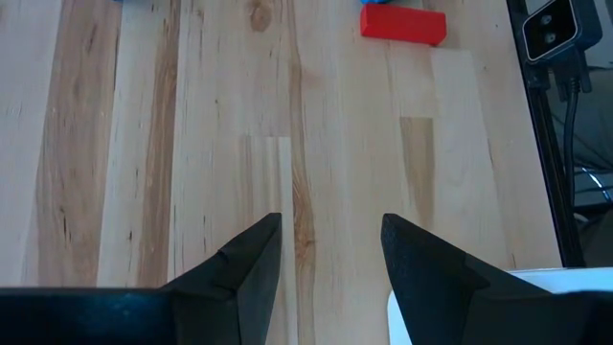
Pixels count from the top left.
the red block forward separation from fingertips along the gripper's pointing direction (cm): 21
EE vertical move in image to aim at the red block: up
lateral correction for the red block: right
